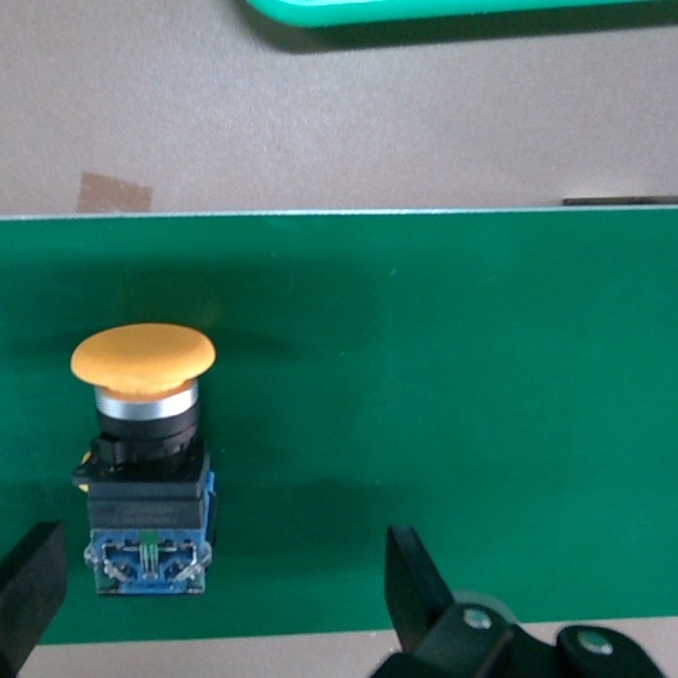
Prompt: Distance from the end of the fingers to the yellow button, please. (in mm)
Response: around 61 millimeters

